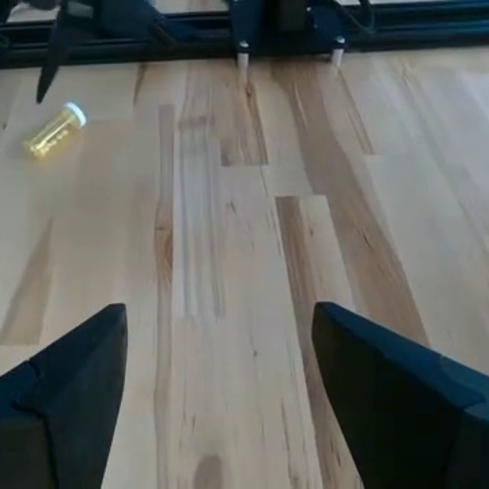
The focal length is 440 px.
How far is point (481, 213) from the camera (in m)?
0.361
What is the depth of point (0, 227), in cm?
37.4
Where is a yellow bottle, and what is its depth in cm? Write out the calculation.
Position in the image: (53, 133)
Endpoints: (32, 154), (80, 109)
Apparent size = sqrt((80 - 32)^2 + (154 - 109)^2) = 66 px
Real size: about 6.5 cm
Depth = focal length * real size / apparent size = 440 * 6.5 / 66 = 43.3 cm
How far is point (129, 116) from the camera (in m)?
0.456
